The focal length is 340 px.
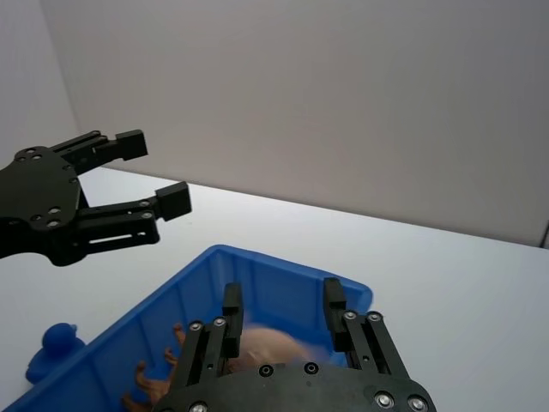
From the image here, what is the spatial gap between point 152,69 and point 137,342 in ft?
1.72

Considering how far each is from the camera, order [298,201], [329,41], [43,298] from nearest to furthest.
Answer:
[43,298] → [329,41] → [298,201]

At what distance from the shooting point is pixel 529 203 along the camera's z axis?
1.463 ft

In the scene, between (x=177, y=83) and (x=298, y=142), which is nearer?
(x=298, y=142)

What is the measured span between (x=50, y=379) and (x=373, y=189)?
464 millimetres

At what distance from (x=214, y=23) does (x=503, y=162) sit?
0.47m

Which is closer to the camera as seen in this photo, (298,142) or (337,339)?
(337,339)

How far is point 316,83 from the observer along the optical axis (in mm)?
511

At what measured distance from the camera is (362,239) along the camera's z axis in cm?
49.4

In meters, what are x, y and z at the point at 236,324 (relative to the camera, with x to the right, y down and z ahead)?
(-0.016, 0.050, 0.143)

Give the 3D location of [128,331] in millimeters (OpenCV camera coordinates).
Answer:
(-120, 104, 278)

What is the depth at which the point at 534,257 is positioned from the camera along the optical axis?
17.07 inches

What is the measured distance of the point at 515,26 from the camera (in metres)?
0.38

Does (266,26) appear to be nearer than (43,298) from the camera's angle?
No

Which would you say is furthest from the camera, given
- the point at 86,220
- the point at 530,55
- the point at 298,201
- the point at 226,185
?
the point at 226,185

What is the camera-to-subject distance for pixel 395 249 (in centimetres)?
46.7

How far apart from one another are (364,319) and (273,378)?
5.5 cm

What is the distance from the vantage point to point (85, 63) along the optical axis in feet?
2.33

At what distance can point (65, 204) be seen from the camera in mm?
175

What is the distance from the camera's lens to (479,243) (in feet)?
1.54

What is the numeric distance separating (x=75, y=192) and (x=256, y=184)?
18.27 inches

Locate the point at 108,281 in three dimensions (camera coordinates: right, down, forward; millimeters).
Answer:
(-218, 100, 443)

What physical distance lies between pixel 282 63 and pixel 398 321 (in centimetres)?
39.8
